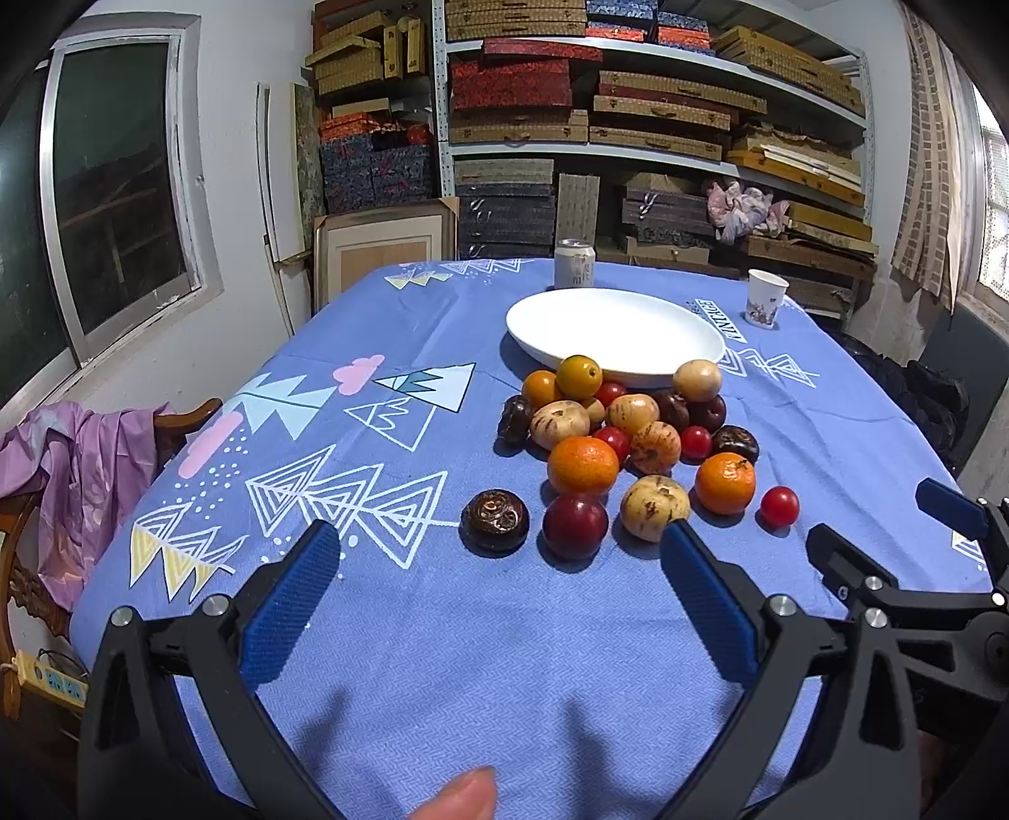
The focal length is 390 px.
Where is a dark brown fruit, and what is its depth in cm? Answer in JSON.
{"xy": [494, 522], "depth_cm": 22.6}
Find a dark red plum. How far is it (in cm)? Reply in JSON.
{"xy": [576, 527], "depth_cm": 21.1}
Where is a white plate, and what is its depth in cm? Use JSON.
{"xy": [631, 316], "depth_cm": 50.9}
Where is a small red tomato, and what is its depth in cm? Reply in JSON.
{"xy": [779, 506], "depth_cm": 21.6}
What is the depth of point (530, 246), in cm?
149.5
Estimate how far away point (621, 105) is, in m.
1.045
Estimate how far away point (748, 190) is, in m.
1.135
